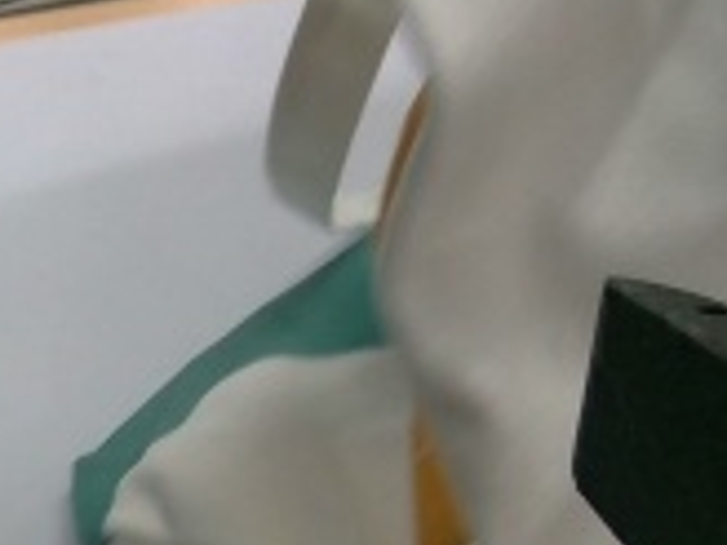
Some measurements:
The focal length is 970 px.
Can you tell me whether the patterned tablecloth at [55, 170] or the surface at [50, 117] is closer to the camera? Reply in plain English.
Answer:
I'd need a view that shows the patterned tablecloth, and this one doesn't.
Does the photo show a tote bag?
Answer:
Yes
